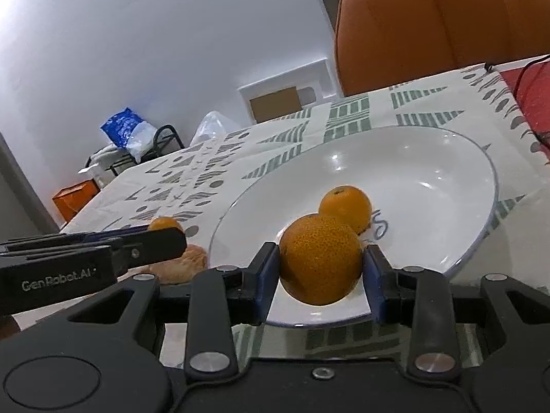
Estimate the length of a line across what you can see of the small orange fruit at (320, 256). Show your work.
Real size: about 3.2 cm
Endpoints: (320, 214), (320, 305)
Size in pixels = 305 - 214 = 91 px
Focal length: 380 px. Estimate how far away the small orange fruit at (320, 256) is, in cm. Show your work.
Depth = focal length * real size / size in pixels = 380 * 3.2 / 91 = 13.4 cm
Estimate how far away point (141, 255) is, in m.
0.172
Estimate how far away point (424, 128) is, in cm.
30.5
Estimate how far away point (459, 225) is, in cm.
22.0
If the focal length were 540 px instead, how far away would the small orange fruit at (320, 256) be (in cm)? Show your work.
Depth = focal length * real size / size in pixels = 540 * 3.2 / 91 = 19.0 cm
